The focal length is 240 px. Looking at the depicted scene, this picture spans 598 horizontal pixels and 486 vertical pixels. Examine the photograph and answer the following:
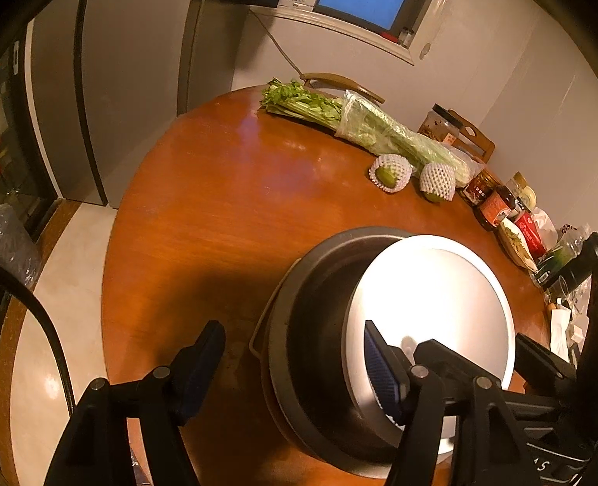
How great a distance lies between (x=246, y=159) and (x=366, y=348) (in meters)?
0.244

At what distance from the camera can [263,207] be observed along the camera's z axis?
22.6 centimetres

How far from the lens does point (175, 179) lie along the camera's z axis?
21.6 cm

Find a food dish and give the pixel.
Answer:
(518, 243)

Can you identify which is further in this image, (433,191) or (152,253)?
(433,191)

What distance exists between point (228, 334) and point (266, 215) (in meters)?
0.116

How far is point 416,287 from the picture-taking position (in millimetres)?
127

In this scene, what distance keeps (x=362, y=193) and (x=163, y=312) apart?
26.0cm

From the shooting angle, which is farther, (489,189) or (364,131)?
(489,189)

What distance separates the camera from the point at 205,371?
0.079 meters

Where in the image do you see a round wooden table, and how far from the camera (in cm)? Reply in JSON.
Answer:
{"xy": [217, 208], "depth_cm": 20.9}

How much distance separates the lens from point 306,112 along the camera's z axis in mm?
343

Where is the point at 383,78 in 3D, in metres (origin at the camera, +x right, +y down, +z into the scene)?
(0.474, -0.928, 1.039)

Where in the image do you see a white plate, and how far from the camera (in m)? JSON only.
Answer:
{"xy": [435, 301], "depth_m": 0.128}

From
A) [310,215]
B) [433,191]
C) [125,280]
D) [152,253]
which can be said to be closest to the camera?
[125,280]

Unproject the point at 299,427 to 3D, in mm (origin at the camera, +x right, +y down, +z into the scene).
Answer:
(1, 74, 75)

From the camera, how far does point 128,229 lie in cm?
16.6

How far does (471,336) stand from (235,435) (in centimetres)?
15.7

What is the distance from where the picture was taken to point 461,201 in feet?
1.401

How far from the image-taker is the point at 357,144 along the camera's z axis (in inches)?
14.72

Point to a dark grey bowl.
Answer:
(314, 332)
